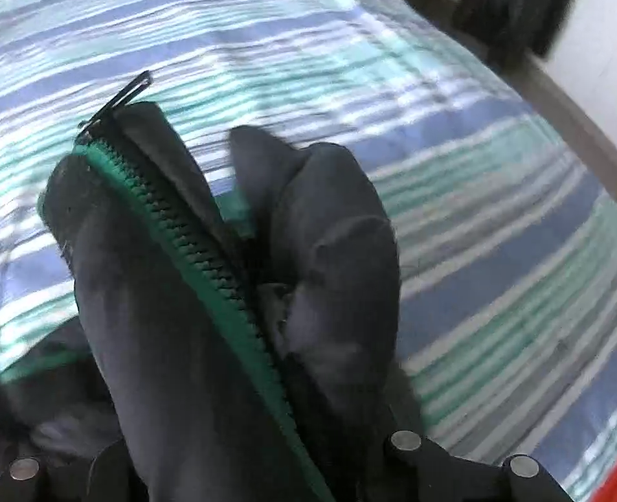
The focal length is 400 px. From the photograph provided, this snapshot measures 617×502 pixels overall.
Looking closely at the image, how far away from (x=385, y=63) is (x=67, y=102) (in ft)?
1.640

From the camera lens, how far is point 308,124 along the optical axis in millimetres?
494

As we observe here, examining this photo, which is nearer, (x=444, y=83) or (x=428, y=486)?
(x=428, y=486)

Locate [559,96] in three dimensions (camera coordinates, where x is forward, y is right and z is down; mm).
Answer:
(1655, 1297, -791)

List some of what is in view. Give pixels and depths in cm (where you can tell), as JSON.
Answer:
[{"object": "striped bed", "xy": [209, 29], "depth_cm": 61.3}, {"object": "dark navy jacket", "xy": [170, 288]}, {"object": "green zipper", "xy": [202, 275]}]

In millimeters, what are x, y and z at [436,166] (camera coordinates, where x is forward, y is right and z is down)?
(491, 165, -108)

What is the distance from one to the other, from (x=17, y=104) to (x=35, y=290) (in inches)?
13.36

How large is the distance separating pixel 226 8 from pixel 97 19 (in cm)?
25.4

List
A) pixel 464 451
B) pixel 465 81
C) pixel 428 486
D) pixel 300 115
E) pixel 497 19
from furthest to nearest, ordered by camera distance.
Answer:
pixel 497 19
pixel 465 81
pixel 300 115
pixel 464 451
pixel 428 486

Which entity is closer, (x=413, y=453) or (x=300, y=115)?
(x=413, y=453)

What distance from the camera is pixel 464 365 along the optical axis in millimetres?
336

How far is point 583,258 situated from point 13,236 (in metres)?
0.709

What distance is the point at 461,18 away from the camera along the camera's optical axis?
157.5cm

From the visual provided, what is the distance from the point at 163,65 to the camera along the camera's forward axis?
1.757ft

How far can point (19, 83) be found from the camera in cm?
48.1

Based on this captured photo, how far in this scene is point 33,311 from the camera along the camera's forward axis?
0.309 m

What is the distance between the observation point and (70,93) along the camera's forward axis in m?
0.479

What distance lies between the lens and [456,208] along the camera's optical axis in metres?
0.453
